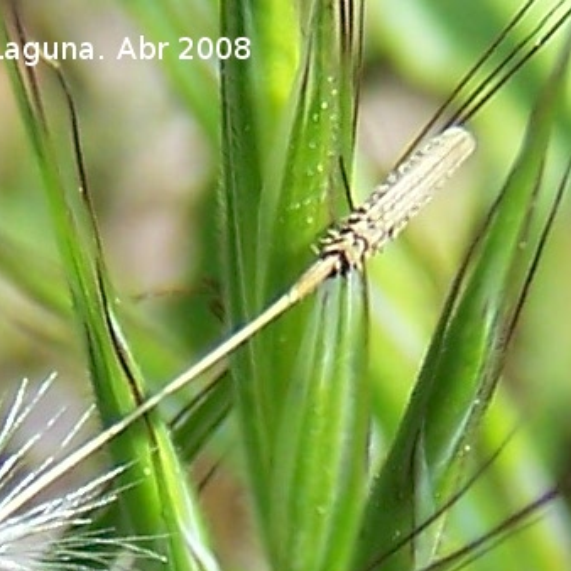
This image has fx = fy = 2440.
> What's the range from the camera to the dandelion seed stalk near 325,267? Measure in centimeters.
5.1 centimeters.
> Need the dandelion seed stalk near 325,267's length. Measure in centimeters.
I'd put the dandelion seed stalk near 325,267 at 1.3 centimeters.
